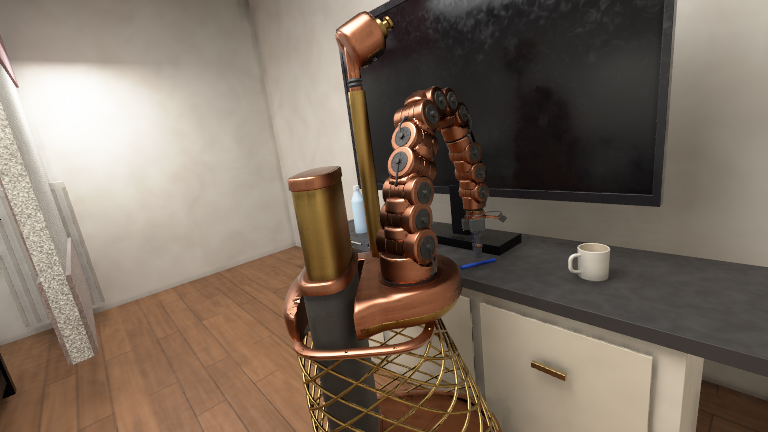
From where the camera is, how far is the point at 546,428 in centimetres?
111.0

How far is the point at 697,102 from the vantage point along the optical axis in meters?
1.258

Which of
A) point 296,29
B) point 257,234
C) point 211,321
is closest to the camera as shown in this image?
point 211,321

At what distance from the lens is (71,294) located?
5.213 ft

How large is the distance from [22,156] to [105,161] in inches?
61.35

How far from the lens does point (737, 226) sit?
49.66 inches

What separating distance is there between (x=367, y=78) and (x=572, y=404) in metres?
1.563

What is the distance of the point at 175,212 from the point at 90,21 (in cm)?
162.4

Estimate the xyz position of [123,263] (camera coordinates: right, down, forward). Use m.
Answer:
(-2.269, 0.414, 2.992)

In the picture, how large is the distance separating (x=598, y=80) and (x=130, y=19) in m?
3.540

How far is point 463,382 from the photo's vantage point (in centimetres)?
93.2

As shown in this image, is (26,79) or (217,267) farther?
(217,267)

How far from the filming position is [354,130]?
40.98 inches

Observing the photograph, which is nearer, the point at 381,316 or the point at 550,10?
the point at 381,316

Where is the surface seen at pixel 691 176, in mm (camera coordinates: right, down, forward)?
(1182, -152, 1321)

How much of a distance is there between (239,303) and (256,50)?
100.99 inches

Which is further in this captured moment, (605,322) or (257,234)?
(257,234)

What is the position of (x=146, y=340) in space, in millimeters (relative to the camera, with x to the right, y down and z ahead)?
(-1626, 853, 2353)

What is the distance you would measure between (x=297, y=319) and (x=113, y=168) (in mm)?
2942

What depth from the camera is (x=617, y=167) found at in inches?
40.35

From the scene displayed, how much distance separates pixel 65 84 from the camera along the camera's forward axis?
2643mm

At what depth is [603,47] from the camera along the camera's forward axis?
97.7 centimetres

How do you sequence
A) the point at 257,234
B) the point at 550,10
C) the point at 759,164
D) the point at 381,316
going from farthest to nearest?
1. the point at 257,234
2. the point at 759,164
3. the point at 550,10
4. the point at 381,316
